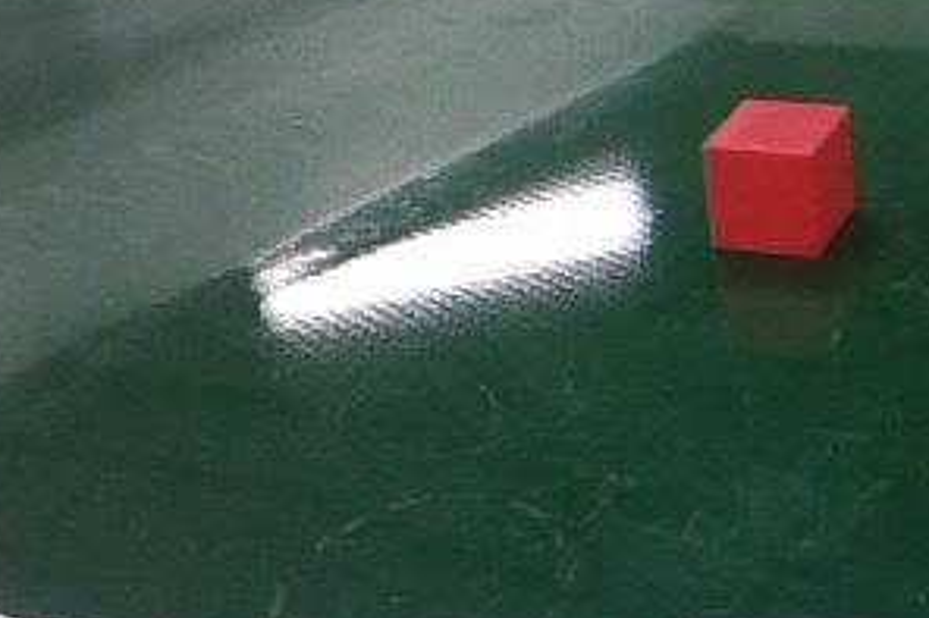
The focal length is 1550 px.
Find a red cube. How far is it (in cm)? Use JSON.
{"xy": [779, 177], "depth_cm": 45.3}
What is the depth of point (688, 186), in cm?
51.5
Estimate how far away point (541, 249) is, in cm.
48.7
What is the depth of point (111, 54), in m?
0.698
